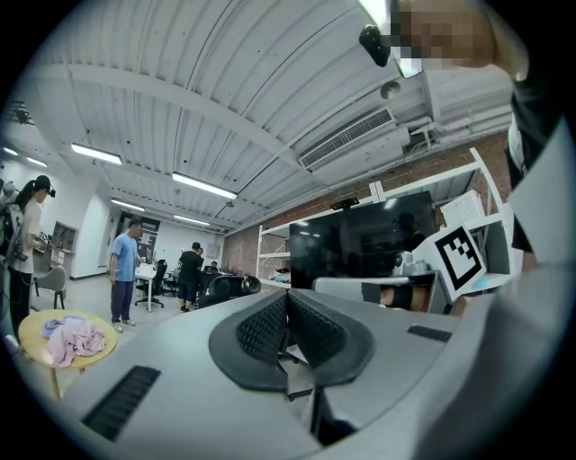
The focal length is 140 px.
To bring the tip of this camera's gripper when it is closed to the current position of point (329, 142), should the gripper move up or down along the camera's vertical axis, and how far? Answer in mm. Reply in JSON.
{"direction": "up", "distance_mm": 1067}

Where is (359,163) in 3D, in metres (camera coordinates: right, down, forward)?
(1.000, -0.852, 1.605)

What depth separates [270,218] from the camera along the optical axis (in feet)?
11.72

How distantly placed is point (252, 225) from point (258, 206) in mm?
746

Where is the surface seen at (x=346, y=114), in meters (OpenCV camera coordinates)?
(0.719, -1.330, 1.263)

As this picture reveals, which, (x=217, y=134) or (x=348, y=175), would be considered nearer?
(x=217, y=134)

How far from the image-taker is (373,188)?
1110 mm

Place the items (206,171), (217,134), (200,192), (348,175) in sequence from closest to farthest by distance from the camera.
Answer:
(217,134), (348,175), (206,171), (200,192)

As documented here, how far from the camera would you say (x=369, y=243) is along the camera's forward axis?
86.3cm

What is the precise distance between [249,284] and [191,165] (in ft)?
7.76

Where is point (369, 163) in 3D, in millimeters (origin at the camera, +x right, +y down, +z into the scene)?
(1150, -852, 1591)

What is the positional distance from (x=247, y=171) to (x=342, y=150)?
1.66m

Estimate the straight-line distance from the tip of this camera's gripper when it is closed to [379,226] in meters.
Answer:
0.98

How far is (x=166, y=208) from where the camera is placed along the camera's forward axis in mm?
3541

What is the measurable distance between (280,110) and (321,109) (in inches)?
18.82

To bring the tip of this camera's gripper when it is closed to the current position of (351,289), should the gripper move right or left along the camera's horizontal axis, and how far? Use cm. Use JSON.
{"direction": "right", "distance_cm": 6.2}

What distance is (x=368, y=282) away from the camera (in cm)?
12.0

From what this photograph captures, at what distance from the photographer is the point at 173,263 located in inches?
160.37

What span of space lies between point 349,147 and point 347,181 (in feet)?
1.82

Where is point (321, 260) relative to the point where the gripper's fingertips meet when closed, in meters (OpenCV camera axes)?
(0.291, 0.240, 0.971)

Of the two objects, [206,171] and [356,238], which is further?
[206,171]

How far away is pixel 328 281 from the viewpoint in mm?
149

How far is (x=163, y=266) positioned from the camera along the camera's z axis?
2.39m

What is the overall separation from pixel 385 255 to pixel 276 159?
200.8 cm

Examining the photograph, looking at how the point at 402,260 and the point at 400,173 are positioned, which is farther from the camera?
the point at 400,173

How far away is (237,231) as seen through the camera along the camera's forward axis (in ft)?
15.99

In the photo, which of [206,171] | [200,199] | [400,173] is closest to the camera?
[400,173]
